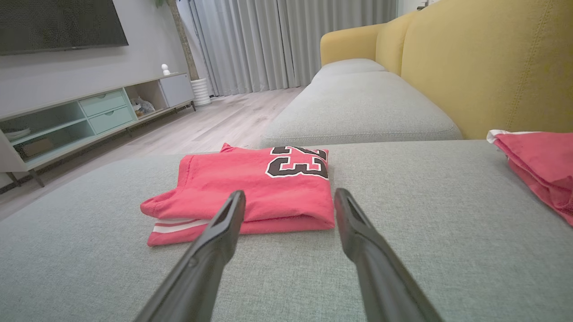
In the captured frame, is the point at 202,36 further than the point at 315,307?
Yes

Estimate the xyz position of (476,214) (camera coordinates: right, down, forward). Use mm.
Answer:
(187, 36, 213)

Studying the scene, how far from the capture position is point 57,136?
64.00 inches

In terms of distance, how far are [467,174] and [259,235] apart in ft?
0.878

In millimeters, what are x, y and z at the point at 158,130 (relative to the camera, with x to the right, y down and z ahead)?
(-1378, -522, 2350)

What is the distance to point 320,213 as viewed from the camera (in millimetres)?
207

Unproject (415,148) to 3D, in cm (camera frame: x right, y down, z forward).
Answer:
(21.5, -5.1, 36.8)

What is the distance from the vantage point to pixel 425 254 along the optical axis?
18.4 centimetres

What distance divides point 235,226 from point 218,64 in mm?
4193

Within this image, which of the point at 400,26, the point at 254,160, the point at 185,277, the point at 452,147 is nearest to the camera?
the point at 185,277

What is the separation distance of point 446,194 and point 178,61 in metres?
3.698

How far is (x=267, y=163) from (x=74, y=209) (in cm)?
33.8

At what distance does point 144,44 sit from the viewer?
253.9cm

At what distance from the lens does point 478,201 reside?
228 mm

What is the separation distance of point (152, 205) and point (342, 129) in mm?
484

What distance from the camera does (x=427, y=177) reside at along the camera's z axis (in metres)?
0.277

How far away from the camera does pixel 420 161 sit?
318 mm

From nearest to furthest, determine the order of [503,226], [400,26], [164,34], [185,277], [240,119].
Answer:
[185,277]
[503,226]
[400,26]
[240,119]
[164,34]

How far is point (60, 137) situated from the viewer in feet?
5.399

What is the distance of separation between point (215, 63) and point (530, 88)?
404.8 cm

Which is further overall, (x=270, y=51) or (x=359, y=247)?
(x=270, y=51)

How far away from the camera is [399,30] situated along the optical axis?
133.3 cm

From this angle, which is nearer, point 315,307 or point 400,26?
point 315,307
